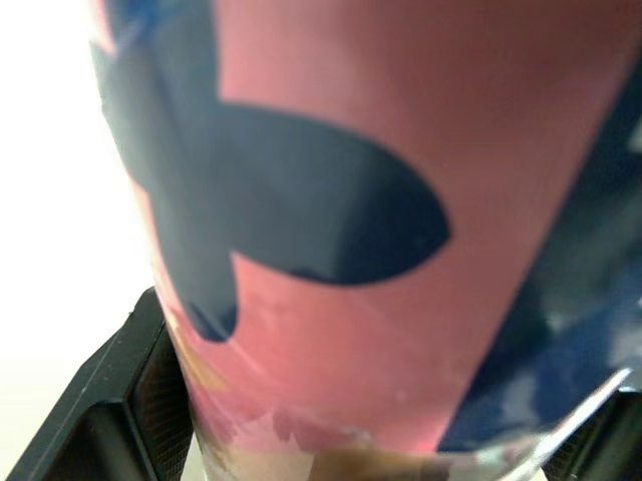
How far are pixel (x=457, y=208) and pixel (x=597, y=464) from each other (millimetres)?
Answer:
53
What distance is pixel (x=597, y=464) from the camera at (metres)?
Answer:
0.062
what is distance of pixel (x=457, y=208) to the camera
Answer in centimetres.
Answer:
4.2
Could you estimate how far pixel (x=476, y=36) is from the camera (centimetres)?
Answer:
3.5
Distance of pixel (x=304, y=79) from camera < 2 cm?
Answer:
No.
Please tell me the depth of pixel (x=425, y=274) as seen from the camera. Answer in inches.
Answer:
1.8
